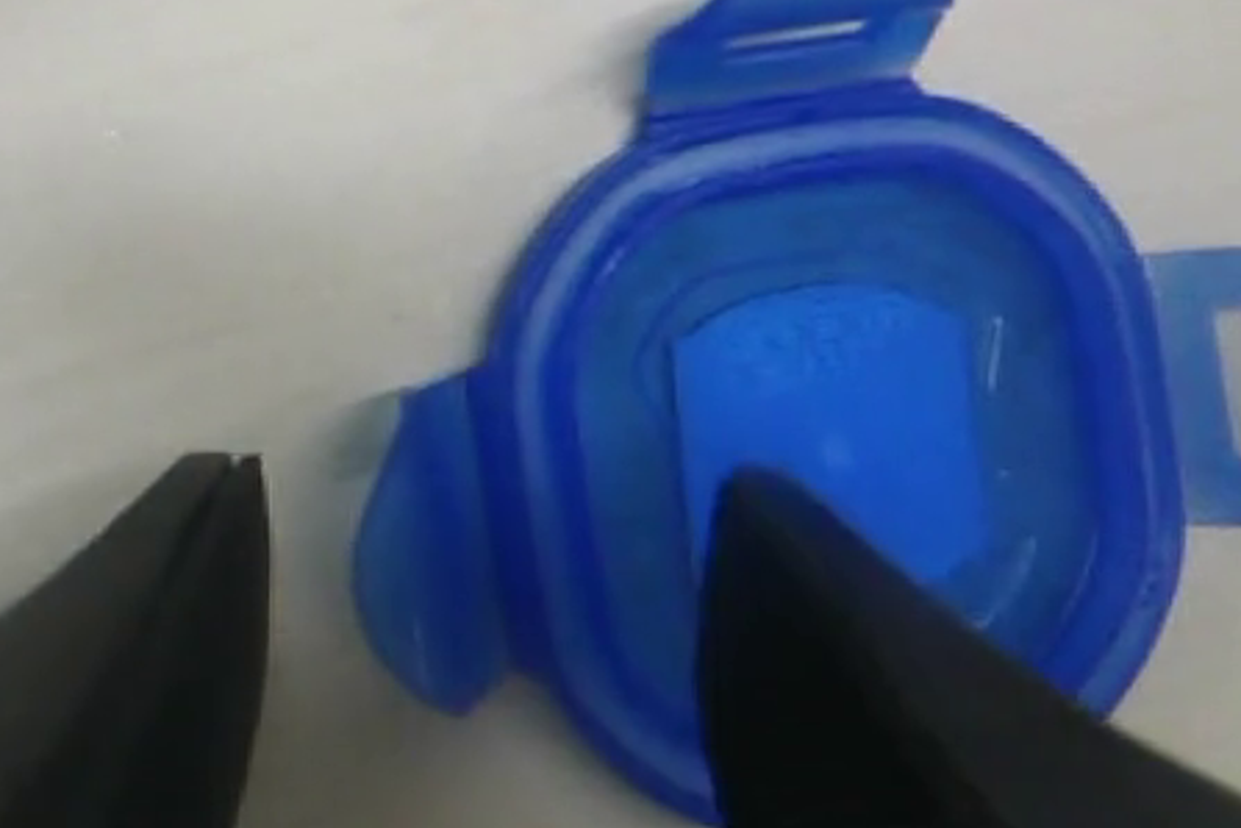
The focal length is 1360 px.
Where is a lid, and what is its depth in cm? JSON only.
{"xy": [834, 279], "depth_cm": 16.0}
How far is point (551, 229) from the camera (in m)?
0.154
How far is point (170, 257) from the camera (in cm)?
15.0
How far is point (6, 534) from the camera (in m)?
0.146
